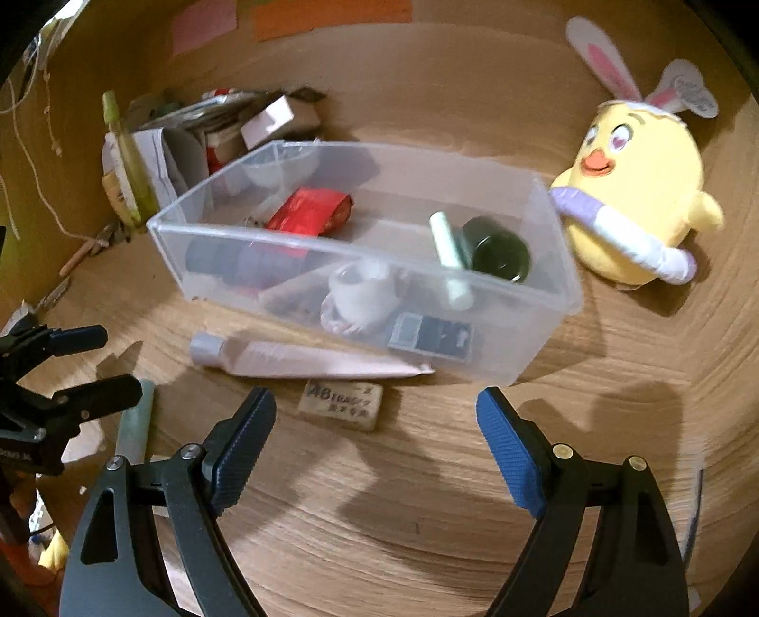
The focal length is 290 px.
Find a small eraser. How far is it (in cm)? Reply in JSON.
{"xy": [342, 403], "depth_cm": 14.5}
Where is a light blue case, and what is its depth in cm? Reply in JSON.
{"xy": [135, 422], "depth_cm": 12.5}
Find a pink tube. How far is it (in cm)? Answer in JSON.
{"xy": [304, 358], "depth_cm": 16.0}
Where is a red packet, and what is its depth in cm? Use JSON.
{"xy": [311, 213], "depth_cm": 24.2}
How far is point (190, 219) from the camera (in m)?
0.187
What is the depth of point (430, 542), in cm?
10.3
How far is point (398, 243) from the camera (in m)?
0.252
